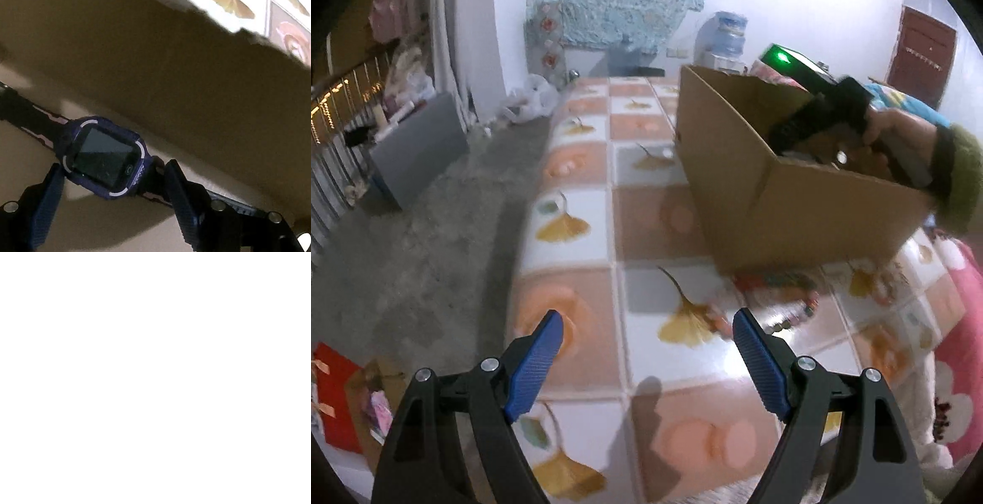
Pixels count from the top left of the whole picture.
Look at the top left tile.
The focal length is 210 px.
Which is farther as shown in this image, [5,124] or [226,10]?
[226,10]

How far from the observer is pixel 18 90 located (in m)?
0.127

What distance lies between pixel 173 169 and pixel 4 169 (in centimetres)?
11.4

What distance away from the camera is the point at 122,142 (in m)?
0.108

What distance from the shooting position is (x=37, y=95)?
0.422 feet

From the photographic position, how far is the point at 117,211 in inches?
4.96

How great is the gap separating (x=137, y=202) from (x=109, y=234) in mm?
29

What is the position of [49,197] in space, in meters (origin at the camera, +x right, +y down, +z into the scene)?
(-0.046, 0.033, 0.080)

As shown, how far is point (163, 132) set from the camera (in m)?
0.128

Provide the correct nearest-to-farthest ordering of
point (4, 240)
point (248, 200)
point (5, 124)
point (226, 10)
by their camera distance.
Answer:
point (4, 240) < point (5, 124) < point (248, 200) < point (226, 10)

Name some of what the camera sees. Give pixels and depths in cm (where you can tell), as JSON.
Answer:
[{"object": "open cardboard box", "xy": [81, 27]}, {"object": "dark purple smartwatch", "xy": [105, 155], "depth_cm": 10.5}]

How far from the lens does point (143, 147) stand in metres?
0.111

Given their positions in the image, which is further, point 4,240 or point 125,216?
point 125,216

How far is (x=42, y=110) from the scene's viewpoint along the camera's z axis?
0.384 feet

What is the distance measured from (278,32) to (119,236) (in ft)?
0.812

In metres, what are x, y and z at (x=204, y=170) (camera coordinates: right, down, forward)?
(0.035, 0.031, 0.140)

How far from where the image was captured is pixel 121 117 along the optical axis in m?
0.135

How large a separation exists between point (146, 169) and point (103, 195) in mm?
28
